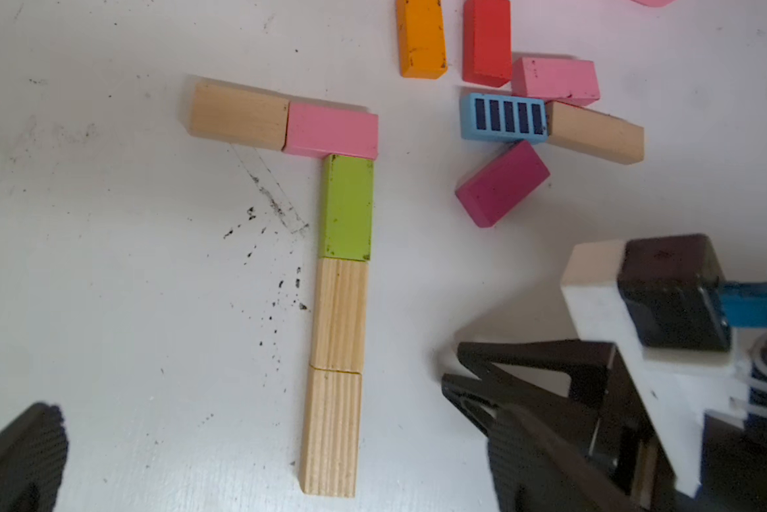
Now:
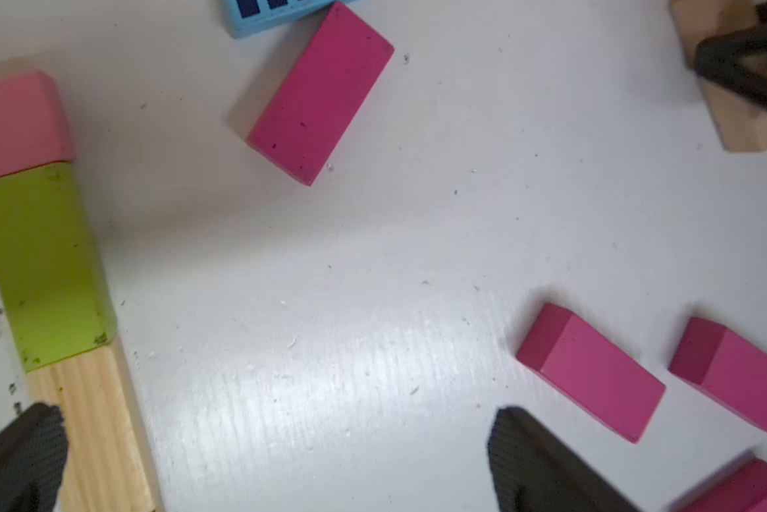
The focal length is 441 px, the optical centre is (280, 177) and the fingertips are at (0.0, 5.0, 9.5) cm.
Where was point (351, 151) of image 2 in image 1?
[508, 221]
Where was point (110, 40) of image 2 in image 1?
[402, 115]
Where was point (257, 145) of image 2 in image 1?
[459, 197]
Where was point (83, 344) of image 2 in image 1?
[357, 255]
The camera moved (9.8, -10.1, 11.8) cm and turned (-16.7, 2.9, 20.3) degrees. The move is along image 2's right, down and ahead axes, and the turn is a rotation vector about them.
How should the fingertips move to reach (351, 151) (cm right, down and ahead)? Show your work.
Same point in image 1: (508, 221)
Lens distortion: small
Without the rotation = (508, 221) rotated by (16.7, -2.9, -20.3) degrees = (467, 14)
Disparity in y = 14 - 151 = -137 px
Pixels from centre = 14 - 177 = -163 px
Depth = (focal length * move down - pixels from centre * move ahead) / disparity = (441 * (-10.1) - (-163) * 11.8) / (-137) = (-4454.1 - (-1923.4)) / (-137) = -2530.7 / (-137) = 18.5 cm
Right of the camera = (x - centre x) * depth / focal length = (351 - 280) * 18.5 / 441 = 3.0 cm
Down from the camera = (y - centre y) * depth / focal length = (151 - 177) * 18.5 / 441 = -1.1 cm
Offset = (right, down, depth) - fingertips = (3.0, -1.1, 18.5) - (0.0, 5.0, 9.5) = (3.0, -6.1, 9.0) cm
Is that point where the fingertips would close? no
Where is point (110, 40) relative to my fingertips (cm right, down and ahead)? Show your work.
Same point in image 1: (402, 115)
Lens distortion: small
Without the rotation = (402, 115) rotated by (16.7, -2.9, -20.3) degrees = (334, -61)
Disparity in x = 334 - 110 = 224 px
Pixels from centre = 334 - 280 = 54 px
Depth = (focal length * move right - pixels from centre * move ahead) / disparity = (441 * 9.8 - 54 * 11.8) / 224 = (4321.8 - 637.2) / 224 = 3684.6 / 224 = 16.4 cm
Right of the camera: about -6.3 cm
Down from the camera: about -4.8 cm
Offset = (right, down, depth) - fingertips = (-6.3, -4.8, 16.4) - (0.0, 5.0, 9.5) = (-6.3, -9.8, 6.9) cm
Is that point where the fingertips would close? no
